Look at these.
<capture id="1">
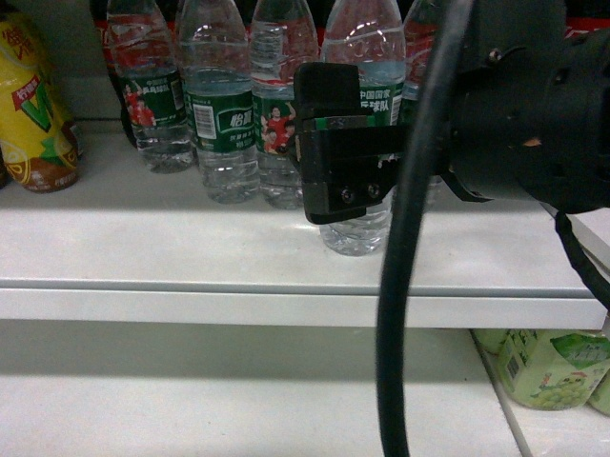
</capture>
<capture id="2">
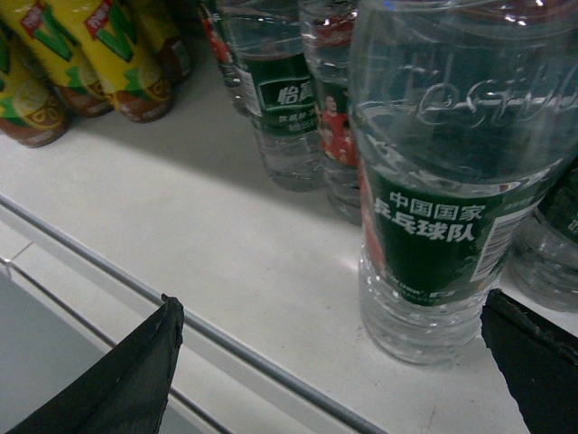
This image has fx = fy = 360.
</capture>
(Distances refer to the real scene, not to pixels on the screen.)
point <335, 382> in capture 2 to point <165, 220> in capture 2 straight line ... 19.1cm
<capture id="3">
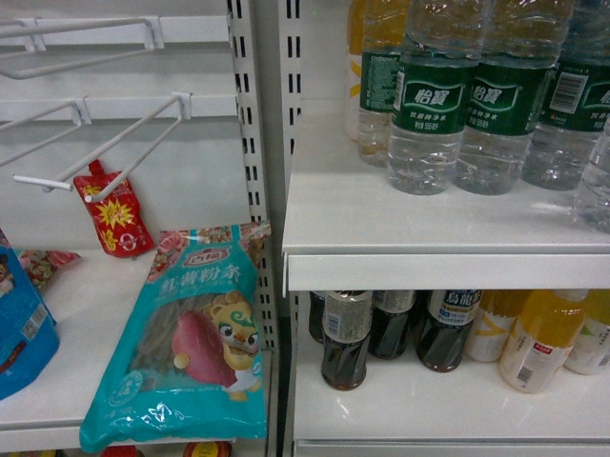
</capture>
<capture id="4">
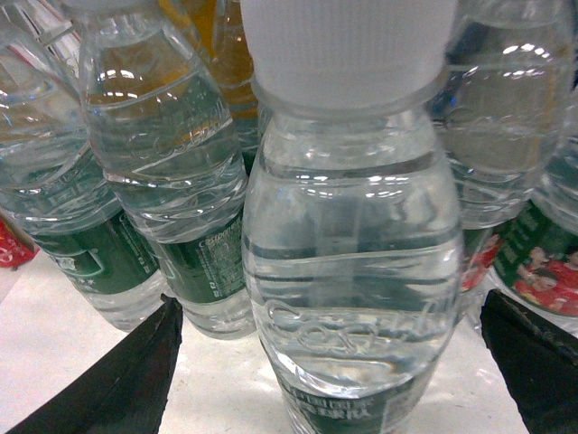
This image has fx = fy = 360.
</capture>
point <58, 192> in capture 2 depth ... 35.2cm
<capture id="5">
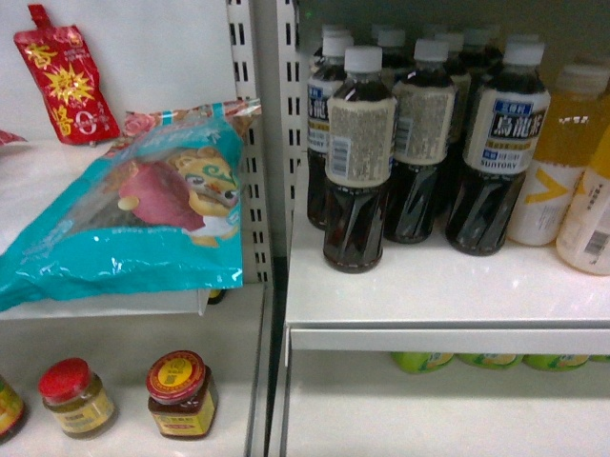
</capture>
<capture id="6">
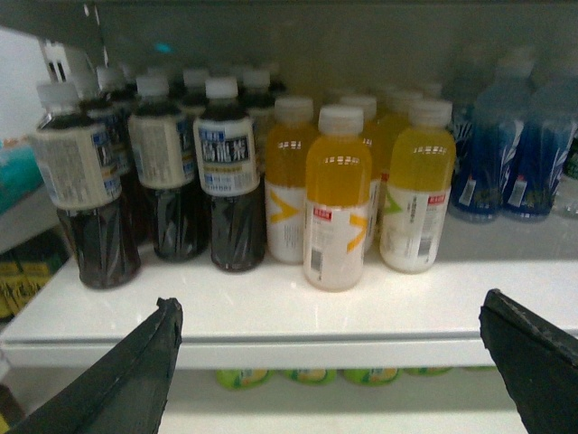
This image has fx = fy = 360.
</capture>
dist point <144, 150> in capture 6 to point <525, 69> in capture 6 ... 45.9cm
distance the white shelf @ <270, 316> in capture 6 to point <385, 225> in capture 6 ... 16.1cm
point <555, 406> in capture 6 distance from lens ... 7.2cm
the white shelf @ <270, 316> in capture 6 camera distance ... 35.7cm
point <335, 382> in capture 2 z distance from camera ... 20.4cm
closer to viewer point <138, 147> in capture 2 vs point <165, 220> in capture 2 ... point <165, 220> in capture 2
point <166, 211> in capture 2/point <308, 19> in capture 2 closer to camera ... point <308, 19> in capture 2
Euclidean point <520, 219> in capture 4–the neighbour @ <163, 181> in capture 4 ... 16.7cm
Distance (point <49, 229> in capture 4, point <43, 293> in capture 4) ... 16.3cm
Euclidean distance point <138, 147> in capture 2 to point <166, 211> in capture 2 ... 10.7cm
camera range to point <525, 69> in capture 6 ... 44.1cm
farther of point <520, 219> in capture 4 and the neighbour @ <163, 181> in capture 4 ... point <520, 219> in capture 4
